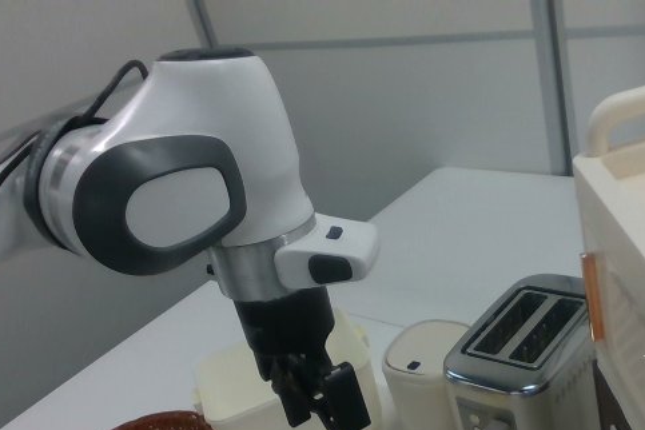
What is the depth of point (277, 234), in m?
0.60
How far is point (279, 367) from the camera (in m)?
0.69
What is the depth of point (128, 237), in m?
0.52
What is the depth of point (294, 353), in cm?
64.8
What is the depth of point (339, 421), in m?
0.65
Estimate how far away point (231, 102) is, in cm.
55.0
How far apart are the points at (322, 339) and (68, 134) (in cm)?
24.0
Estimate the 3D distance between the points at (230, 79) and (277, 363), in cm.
24.6
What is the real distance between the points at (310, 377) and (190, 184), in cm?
19.7
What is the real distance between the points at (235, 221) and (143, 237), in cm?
7.1
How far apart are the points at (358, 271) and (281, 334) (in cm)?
8.5
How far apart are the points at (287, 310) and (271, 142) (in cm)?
13.1
